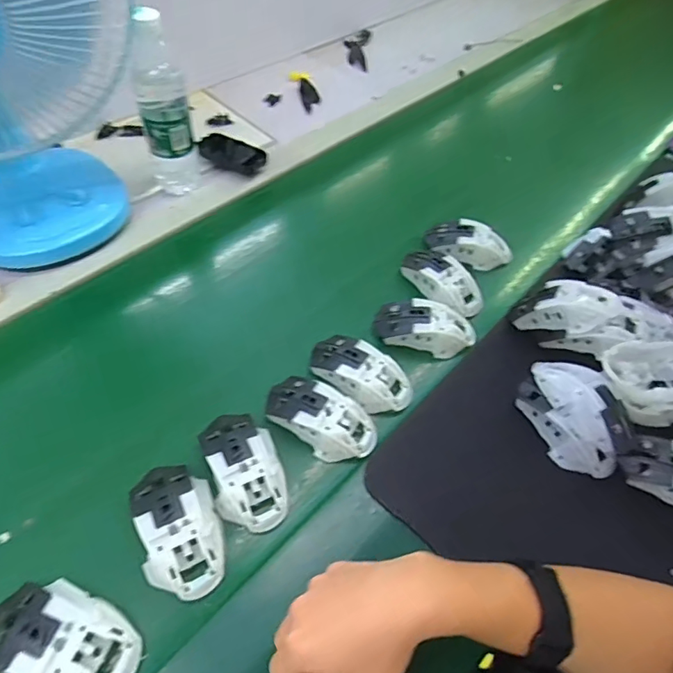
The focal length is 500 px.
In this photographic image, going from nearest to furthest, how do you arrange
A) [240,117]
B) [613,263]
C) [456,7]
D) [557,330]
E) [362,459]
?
[362,459], [557,330], [613,263], [240,117], [456,7]

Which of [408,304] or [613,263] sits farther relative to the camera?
[613,263]

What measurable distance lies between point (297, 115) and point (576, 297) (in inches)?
22.91

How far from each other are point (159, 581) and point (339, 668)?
0.562 ft

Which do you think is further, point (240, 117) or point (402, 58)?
point (402, 58)

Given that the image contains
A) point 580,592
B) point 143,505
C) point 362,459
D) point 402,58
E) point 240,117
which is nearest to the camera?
point 580,592

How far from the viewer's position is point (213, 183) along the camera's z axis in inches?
28.70

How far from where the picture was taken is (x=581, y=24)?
1.281m

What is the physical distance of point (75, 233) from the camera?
609 millimetres

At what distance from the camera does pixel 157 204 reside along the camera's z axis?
700 mm

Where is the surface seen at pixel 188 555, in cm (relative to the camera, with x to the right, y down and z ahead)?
(-12.3, 18.2, 41.2)

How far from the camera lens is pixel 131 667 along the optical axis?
37.5 centimetres

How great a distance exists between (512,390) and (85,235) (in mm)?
535

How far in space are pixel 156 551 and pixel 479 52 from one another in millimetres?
1082

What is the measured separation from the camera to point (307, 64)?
3.282ft

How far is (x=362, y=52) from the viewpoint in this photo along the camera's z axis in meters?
1.020

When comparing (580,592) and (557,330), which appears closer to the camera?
(580,592)

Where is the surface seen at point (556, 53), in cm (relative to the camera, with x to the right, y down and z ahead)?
(60.5, -77.7, 136.4)

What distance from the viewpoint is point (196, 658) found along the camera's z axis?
1.268ft

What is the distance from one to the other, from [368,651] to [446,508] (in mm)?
285

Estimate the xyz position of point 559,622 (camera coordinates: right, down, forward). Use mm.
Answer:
(147, 189, 327)

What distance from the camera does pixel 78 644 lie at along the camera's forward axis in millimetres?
364

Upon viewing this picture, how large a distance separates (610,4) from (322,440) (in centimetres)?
132.4
